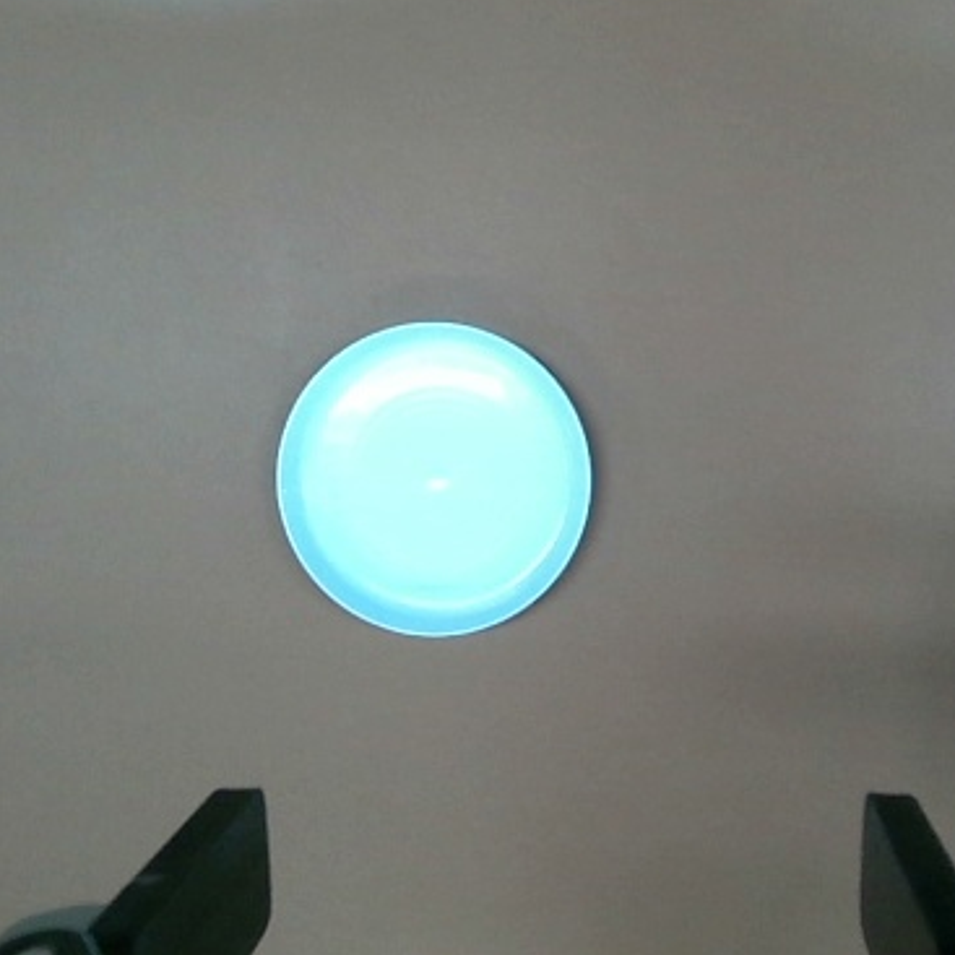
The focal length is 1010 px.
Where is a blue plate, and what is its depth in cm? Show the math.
Position in the image: (433, 477)
Opposite edges: (277, 480), (591, 480)
Apparent size = 591 - 277 = 314 px
Real size ≈ 18.7 cm
Distance from the camera = focal length × real size / apparent size = 1010 × 18.7 / 314 = 60.1 cm
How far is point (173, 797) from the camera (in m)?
0.62
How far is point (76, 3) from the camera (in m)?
0.60
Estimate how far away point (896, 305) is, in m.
0.61
